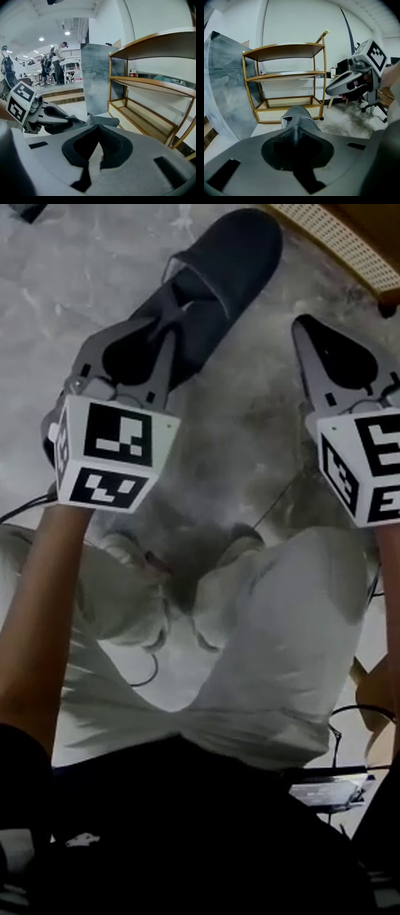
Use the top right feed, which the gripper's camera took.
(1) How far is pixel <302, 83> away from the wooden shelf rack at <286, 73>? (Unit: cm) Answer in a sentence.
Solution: The distance of pixel <302, 83> from the wooden shelf rack at <286, 73> is about 35 cm.
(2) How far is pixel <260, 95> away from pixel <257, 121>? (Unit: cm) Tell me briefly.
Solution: The distance of pixel <260, 95> from pixel <257, 121> is about 32 cm.
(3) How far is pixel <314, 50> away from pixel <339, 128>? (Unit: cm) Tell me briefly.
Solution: The distance of pixel <314, 50> from pixel <339, 128> is about 74 cm.
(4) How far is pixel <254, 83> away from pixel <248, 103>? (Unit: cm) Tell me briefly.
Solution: The distance of pixel <254, 83> from pixel <248, 103> is about 24 cm.
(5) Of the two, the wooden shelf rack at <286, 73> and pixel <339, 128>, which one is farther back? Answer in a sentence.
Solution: Of the wooden shelf rack at <286, 73> and pixel <339, 128>, the more distant from the viewpoint is pixel <339, 128>.
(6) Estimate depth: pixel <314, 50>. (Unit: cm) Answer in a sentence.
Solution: Seen from the camera, pixel <314, 50> lies at a depth of 43 cm.
